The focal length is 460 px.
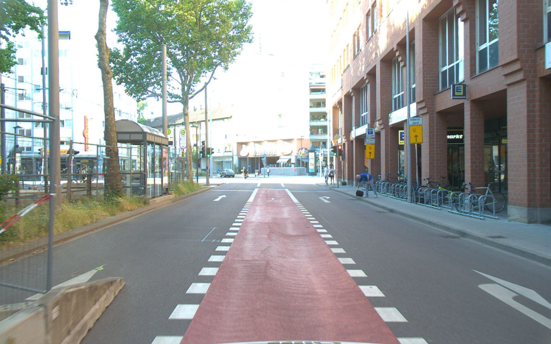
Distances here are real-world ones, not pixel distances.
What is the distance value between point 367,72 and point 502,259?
24.0 metres

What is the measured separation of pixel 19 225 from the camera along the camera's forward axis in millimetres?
8736

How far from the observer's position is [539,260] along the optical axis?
818cm

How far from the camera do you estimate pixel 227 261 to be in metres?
7.62

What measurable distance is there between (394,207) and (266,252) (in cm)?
1074

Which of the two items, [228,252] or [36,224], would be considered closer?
[228,252]

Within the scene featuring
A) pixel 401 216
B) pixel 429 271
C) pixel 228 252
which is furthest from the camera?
pixel 401 216

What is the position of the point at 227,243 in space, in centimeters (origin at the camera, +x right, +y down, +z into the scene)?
(-108, 145, 943)

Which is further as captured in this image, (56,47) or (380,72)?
(380,72)

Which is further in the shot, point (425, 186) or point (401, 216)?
point (425, 186)

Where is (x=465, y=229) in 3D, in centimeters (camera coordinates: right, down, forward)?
(463, 142, 1153)

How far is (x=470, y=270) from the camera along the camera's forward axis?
7.16 metres

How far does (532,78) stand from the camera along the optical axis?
12.2 metres

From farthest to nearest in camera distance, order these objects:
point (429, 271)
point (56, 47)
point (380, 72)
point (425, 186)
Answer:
point (380, 72) > point (425, 186) > point (56, 47) > point (429, 271)

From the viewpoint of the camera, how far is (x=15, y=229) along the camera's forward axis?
8.80 metres

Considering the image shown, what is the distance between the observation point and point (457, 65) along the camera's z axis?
18248 mm

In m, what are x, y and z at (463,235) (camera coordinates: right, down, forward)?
(4.46, 1.54, 11.27)

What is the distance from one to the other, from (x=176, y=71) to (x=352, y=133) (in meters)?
15.3

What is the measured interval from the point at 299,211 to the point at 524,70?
28.1 ft

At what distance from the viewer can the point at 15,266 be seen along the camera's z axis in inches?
276

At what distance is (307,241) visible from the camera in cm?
997

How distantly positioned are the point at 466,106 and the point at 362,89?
67.1 feet

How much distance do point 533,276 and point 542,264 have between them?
1182mm
